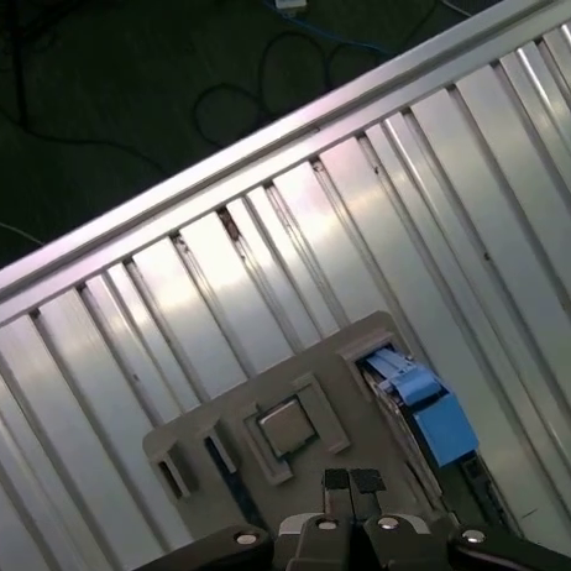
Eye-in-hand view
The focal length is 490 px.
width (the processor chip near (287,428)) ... 3.4 cm
